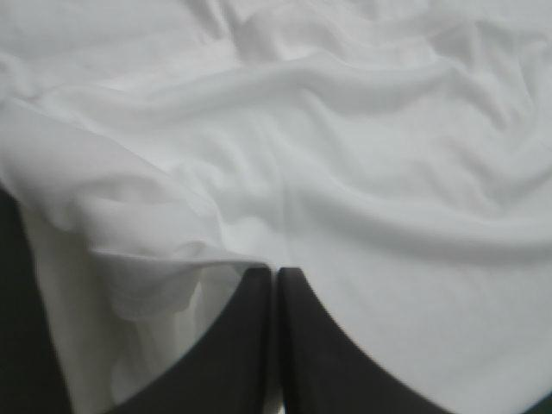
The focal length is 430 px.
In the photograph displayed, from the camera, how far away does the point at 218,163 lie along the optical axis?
0.24m

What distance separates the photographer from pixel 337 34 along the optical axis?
0.30 metres

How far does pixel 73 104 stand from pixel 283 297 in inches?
6.51

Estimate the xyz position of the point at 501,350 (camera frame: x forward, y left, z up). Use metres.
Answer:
(0.287, -0.152, -0.110)

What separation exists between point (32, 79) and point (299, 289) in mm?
185

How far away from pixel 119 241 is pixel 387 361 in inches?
6.75

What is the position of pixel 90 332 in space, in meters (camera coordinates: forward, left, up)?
(0.193, 0.081, -0.066)

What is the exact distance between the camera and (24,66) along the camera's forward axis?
214 millimetres

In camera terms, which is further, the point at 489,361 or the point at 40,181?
the point at 489,361

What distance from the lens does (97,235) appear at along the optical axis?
0.585ft

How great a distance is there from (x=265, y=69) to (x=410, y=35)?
0.13 meters

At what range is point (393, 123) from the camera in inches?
11.61

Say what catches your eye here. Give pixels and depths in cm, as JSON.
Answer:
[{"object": "white T-shirt", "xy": [345, 156], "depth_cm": 27.5}]

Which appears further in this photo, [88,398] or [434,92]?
[434,92]

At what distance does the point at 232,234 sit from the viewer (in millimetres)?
234

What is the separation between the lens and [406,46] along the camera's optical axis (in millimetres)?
317

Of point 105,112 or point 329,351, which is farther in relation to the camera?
point 105,112

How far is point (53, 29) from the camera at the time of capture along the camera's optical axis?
0.22 meters
